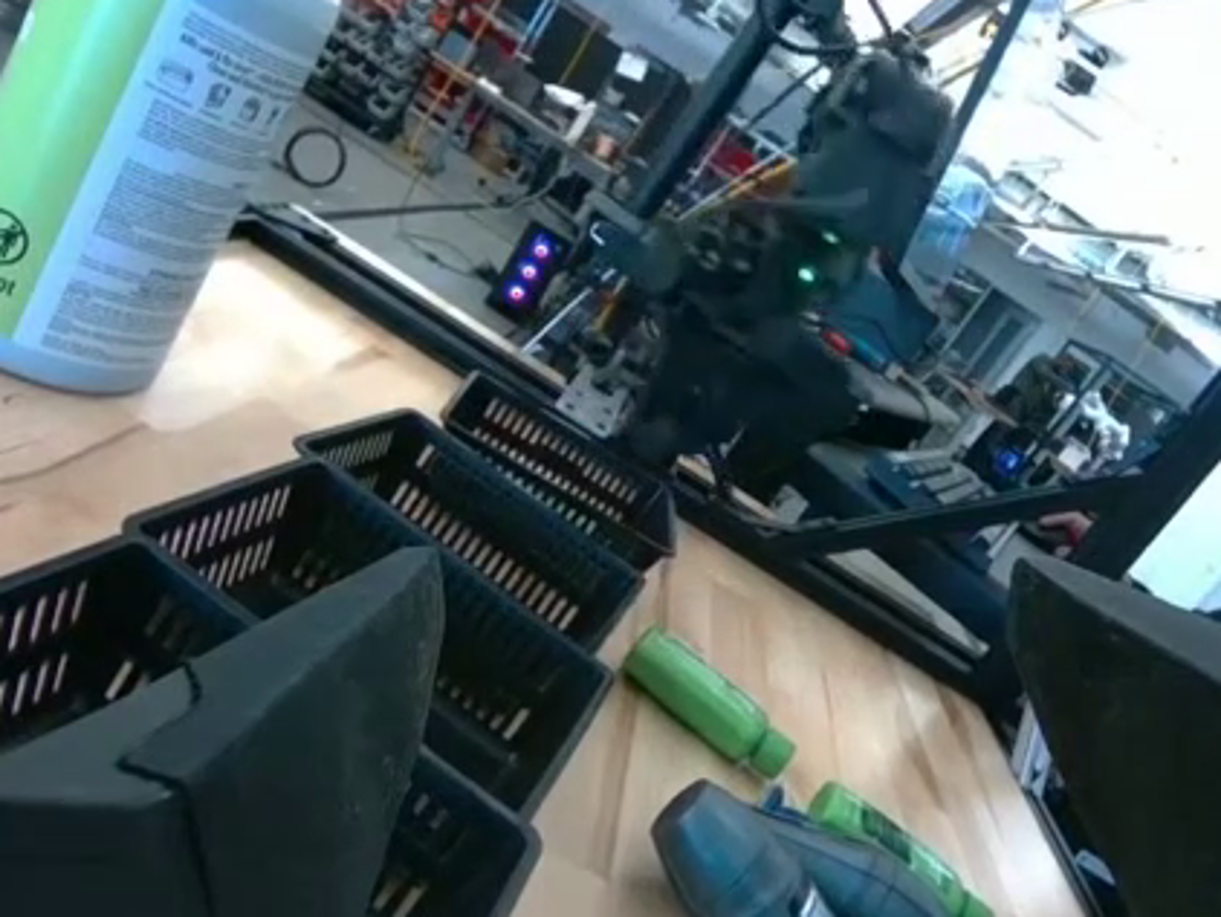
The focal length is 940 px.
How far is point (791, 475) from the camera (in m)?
1.078
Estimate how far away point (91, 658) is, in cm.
28.7
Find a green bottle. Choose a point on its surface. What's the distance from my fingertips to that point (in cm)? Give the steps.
Where the fingertips would meet: at (731, 592), depth ≈ 11.0 cm
Green bottle: at (716, 710), depth ≈ 49.6 cm
Forward = object depth − fingertip depth = 49.6 − 11.0 = 38.6 cm
Right of the fingertips ≈ 2.8 cm
Down from the fingertips ≈ 13.0 cm
Distance = √(forward² + right² + down²) = √(38.6² + 2.8² + 13.0²) = 40.8 cm
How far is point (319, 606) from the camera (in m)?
0.088
